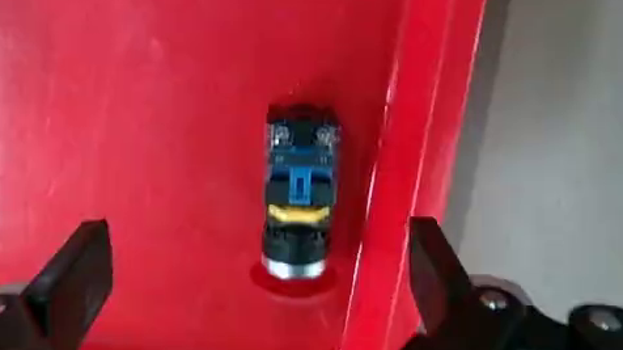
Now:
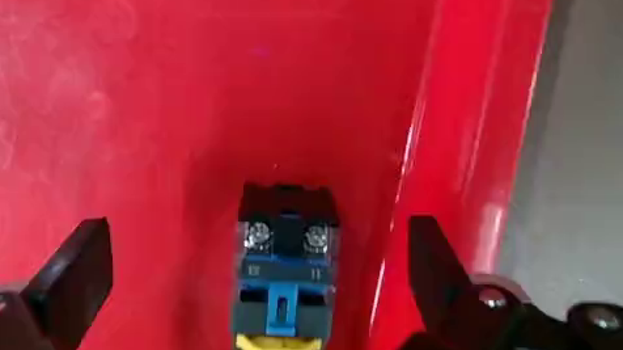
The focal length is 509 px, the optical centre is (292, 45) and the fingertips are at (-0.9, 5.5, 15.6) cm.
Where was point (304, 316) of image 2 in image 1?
[316, 190]
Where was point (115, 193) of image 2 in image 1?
[173, 115]
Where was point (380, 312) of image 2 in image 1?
[373, 206]
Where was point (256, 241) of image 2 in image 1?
[280, 139]
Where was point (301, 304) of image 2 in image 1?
[314, 182]
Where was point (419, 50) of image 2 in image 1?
[398, 2]
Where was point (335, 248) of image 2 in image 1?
[337, 144]
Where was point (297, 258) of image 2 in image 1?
[310, 149]
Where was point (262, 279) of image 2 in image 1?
[285, 166]
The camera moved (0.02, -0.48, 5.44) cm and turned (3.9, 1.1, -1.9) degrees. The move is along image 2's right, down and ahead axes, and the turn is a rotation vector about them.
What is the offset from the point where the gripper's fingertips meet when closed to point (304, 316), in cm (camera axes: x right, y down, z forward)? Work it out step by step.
In image 1: (316, 190)
Lens distortion: small
Corrected for the turn = (316, 190) rotated by (-3.9, -1.1, 1.9) degrees = (301, 229)
Shift in y = 229 - 316 = -87 px
Pixels from centre = 229 - 45 = 184 px
Depth = (focal length * move down - pixels from centre * move ahead) / shift = (509 * (-0.48) - 184 * 5.44) / (-87) = (-244.32 - 1000.96) / (-87) = -1245.28 / (-87) = 14.3 cm
Right of the camera = (x - centre x) * depth / focal length = (304 - 292) * 14.3 / 509 = 0.3 cm
Down from the camera = (y - centre y) * depth / focal length = (316 - 45) * 14.3 / 509 = 7.6 cm
From the fingertips = (right, down, depth) - fingertips = (0.3, 7.6, 14.3) - (-0.9, 5.5, 15.6) = (1.2, 2.1, -1.3) cm
Between the fingers? no
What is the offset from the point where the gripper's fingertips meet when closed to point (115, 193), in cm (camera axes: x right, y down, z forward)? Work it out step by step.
In image 1: (173, 115)
Lens distortion: small
Corrected for the turn = (173, 115) rotated by (-3.9, -1.1, 1.9) degrees = (158, 147)
Shift in y = 147 - 193 = -46 px
Pixels from centre = 147 - 45 = 102 px
Depth = (focal length * move down - pixels from centre * move ahead) / shift = (509 * (-0.48) - 102 * 5.44) / (-46) = (-244.32 - 554.88) / (-46) = -799.2 / (-46) = 17.4 cm
Right of the camera = (x - centre x) * depth / focal length = (115 - 292) * 17.4 / 509 = -6.1 cm
Down from the camera = (y - centre y) * depth / focal length = (193 - 45) * 17.4 / 509 = 5.1 cm
From the fingertips = (right, down, depth) - fingertips = (-6.1, 5.1, 17.4) - (-0.9, 5.5, 15.6) = (-5.2, -0.4, 1.8) cm
Between the fingers? no
